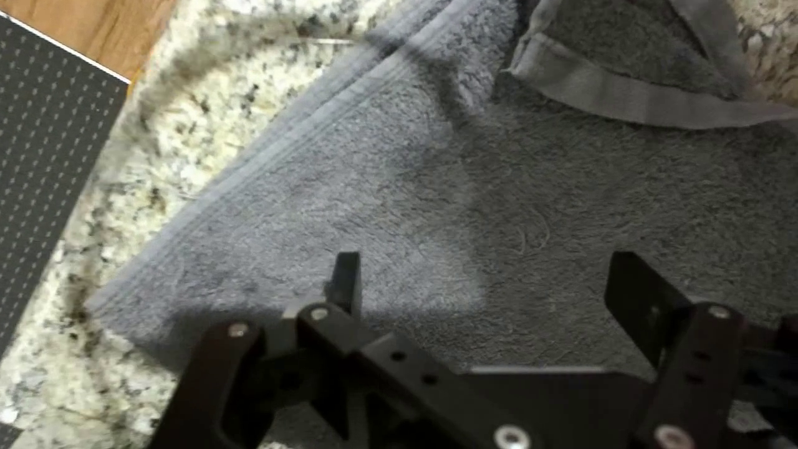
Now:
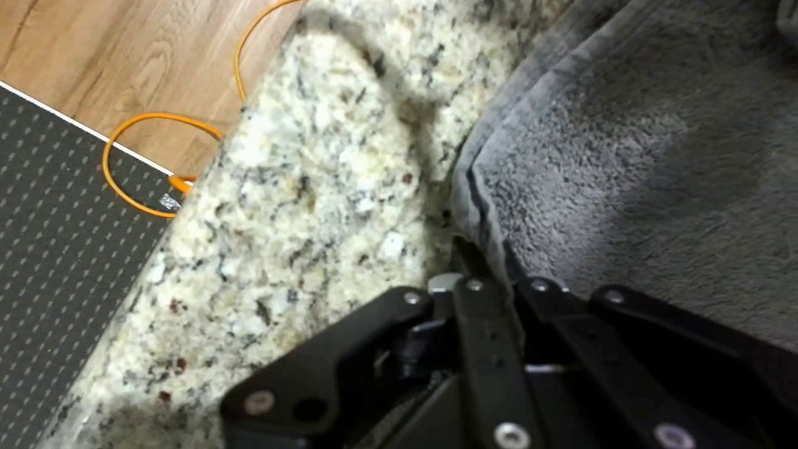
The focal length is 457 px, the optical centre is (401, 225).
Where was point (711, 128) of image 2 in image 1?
[467, 155]
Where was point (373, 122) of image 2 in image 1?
[204, 147]
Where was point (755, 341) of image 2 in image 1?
on the gripper
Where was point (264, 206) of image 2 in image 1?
[127, 210]
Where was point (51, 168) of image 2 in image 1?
[83, 108]
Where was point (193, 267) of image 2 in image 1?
[81, 252]
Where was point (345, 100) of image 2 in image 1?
[180, 131]
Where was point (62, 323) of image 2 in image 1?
hidden
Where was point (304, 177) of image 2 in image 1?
[155, 189]
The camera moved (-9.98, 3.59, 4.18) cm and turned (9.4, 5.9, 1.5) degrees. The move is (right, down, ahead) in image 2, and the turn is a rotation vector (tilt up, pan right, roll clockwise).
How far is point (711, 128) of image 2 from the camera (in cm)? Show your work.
In image 1: (467, 155)
Lens distortion: small
With the camera's turn undone = (467, 155) rotated by (-9.4, -5.9, -1.5) degrees = (418, 230)
Disparity in x = 418 - 711 = -293 px
Pixels from centre = 418 - 401 = 17 px
Depth = (focal length * move right - pixels from centre * move ahead) / disparity = (457 * (-9.98) - 17 * 4.18) / (-293) = (-4560.86 - 71.06) / (-293) = -4631.92 / (-293) = 15.8 cm
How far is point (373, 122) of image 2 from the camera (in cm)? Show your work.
In image 1: (204, 147)
Lens distortion: small
With the camera's turn undone = (204, 147) rotated by (-9.4, -5.9, -1.5) degrees = (147, 227)
Disparity in x = 147 - 373 = -226 px
Pixels from centre = 147 - 401 = -254 px
Depth = (focal length * move right - pixels from centre * move ahead) / disparity = (457 * (-9.98) - (-254) * 4.18) / (-226) = (-4560.86 - (-1061.72)) / (-226) = -3499.14 / (-226) = 15.5 cm
